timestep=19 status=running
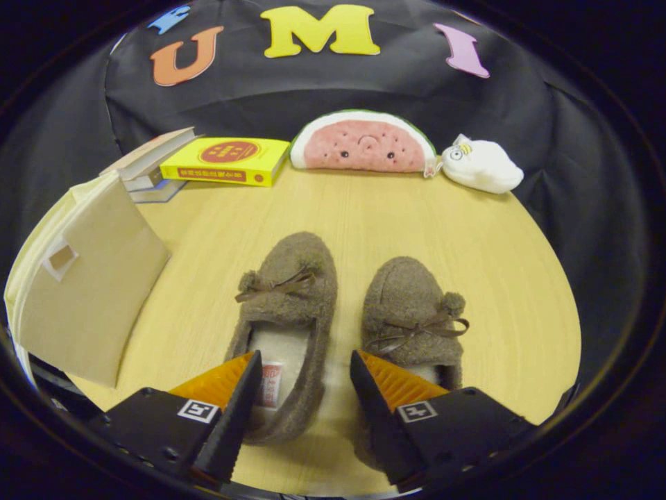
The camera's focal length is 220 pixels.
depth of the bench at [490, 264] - 0.27m
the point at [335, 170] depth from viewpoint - 0.46m
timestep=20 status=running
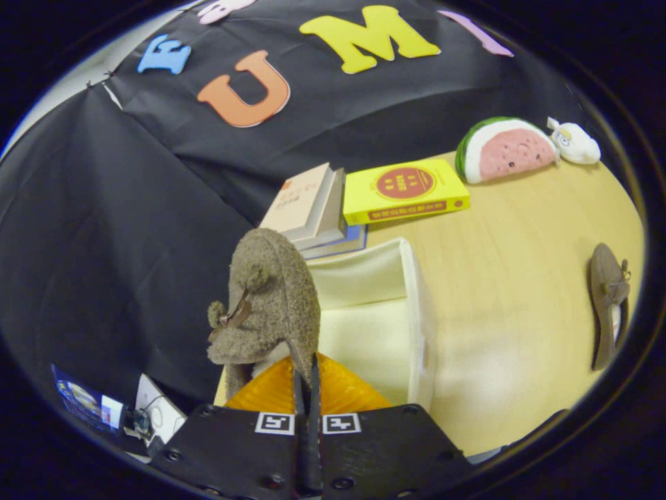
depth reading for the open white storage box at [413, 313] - 0.17m
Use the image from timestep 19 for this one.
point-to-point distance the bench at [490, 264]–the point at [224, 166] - 0.50m
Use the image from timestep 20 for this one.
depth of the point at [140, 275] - 0.61m
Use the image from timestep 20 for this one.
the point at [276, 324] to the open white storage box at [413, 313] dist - 0.11m
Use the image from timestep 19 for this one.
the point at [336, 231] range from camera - 0.31m
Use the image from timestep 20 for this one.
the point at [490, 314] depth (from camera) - 0.24m
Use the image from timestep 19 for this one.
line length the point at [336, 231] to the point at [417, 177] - 0.28m
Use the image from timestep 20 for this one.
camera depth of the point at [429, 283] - 0.33m
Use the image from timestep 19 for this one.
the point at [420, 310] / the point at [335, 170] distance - 0.40m
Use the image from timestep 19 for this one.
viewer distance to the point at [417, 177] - 0.45m
